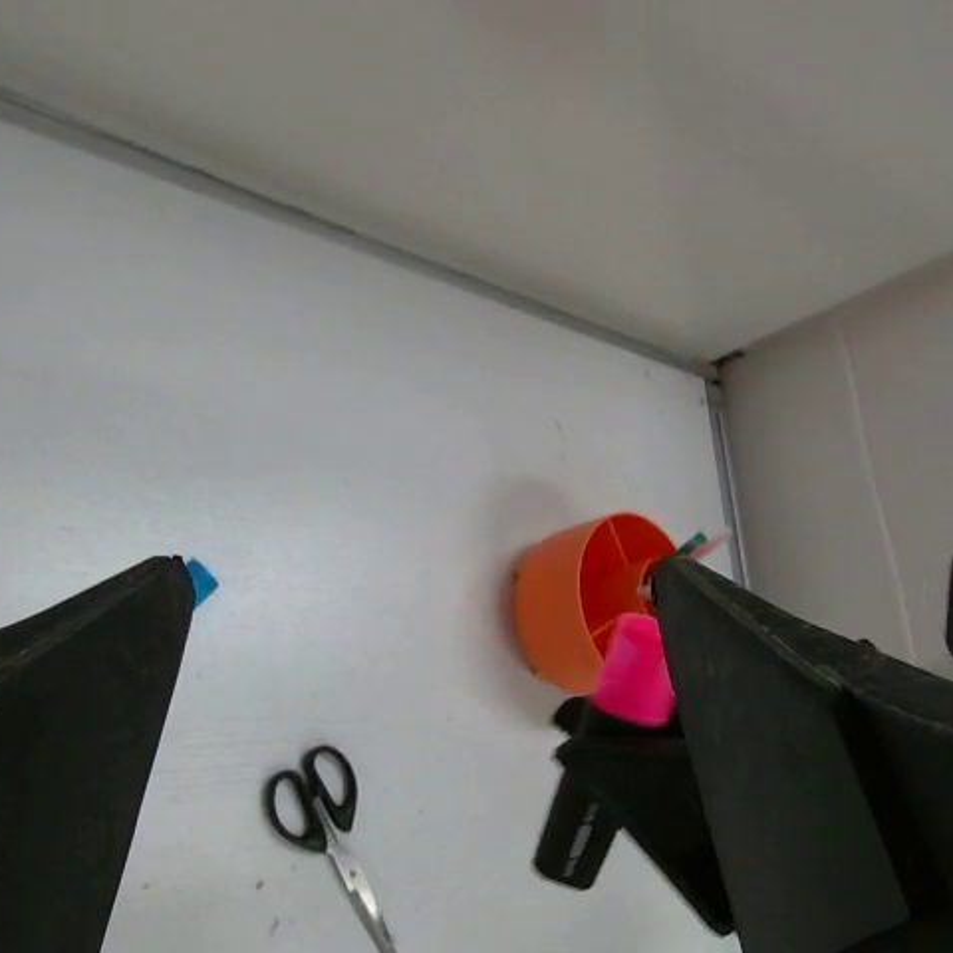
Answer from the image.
Query: With fake shallow focus locked on the nearest part of the scene, which of the black-handled scissors at x=324, y=813 or the marker at x=634, y=699 would look softer?
a: the marker b: the black-handled scissors
Result: b
Query: Cutting the photo along a vertical line between the black-handled scissors at x=324, y=813 and the marker at x=634, y=699, which half, left or right, would the black-handled scissors at x=324, y=813 end up in?
a: left b: right
Result: a
Query: A crop window is centered on the black-handled scissors at x=324, y=813. To re-center it on the marker at x=634, y=699, which way should it slide, left or right?
a: right b: left
Result: a
